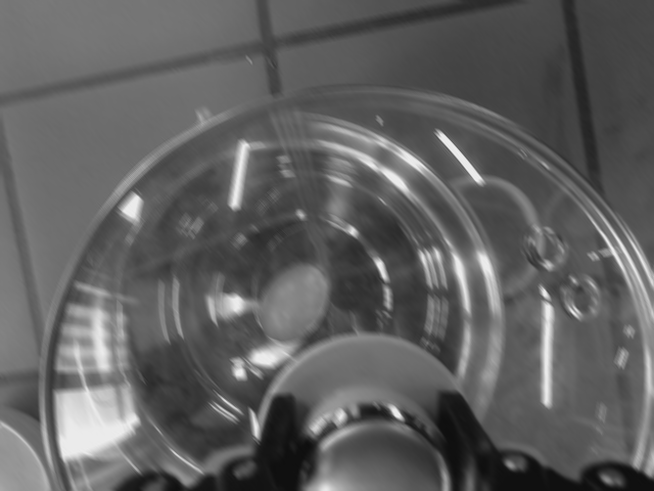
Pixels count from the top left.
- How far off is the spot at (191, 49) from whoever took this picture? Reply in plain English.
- The spot at (191, 49) appears at a camera distance of 391 millimeters.
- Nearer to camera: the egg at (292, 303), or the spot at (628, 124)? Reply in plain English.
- Of the egg at (292, 303) and the spot at (628, 124), the lower depth value goes to the egg at (292, 303).
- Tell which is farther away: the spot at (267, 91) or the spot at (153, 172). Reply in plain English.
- In terms of distance to the camera, between the spot at (267, 91) and the spot at (153, 172) the larger belongs to the spot at (267, 91).
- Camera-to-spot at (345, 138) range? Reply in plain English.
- The spot at (345, 138) is at a depth of 223 millimeters.
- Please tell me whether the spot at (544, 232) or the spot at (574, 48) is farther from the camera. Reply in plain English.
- Between the spot at (574, 48) and the spot at (544, 232), the one that lies farther from the camera is the spot at (574, 48).
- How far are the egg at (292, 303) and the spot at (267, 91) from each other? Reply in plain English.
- A string stretched from the egg at (292, 303) to the spot at (267, 91) would measure 183 millimeters.
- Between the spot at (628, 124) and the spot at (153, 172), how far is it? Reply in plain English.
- The spot at (153, 172) and the spot at (628, 124) are 363 millimeters apart.
